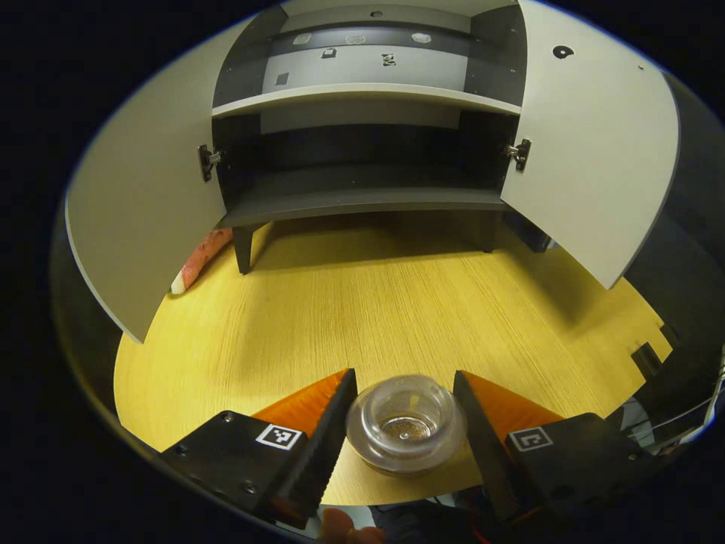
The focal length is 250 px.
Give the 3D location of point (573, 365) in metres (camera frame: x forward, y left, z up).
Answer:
(0.193, -0.256, -0.136)

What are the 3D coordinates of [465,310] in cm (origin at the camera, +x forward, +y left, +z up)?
(29.0, -13.3, -5.7)

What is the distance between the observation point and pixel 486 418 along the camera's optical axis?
0.080 meters

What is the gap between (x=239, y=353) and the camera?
257mm

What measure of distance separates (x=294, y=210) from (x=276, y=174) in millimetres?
234

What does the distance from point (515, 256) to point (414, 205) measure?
0.764 feet

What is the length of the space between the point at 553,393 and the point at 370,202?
34.8 centimetres

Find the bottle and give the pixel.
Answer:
[406, 422]

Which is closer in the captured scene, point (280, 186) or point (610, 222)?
point (610, 222)

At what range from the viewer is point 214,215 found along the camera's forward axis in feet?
0.863

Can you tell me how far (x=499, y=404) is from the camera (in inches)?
3.50

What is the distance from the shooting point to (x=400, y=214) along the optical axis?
502mm

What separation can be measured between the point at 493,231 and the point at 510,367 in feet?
0.842

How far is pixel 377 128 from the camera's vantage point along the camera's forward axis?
1.454 ft

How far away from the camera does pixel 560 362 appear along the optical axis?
7.95 inches

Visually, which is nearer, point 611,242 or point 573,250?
point 611,242

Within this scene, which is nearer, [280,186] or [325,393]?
[325,393]

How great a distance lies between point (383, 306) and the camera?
1.008 ft
